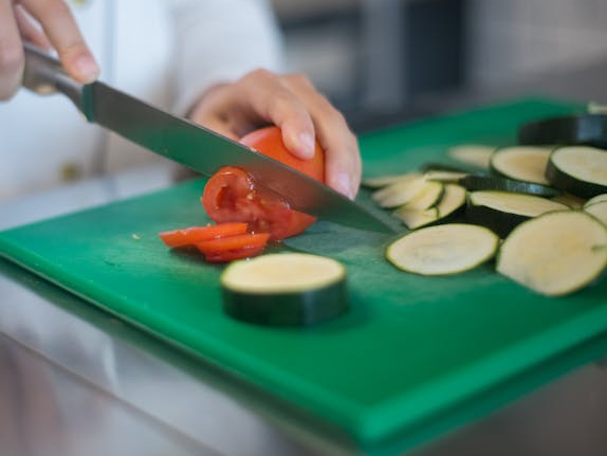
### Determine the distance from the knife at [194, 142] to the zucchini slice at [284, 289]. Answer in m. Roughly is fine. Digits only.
0.17

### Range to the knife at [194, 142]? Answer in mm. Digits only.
913

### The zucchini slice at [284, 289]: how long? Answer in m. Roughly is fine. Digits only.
0.06

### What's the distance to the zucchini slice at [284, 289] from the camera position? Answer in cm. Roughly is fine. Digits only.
77

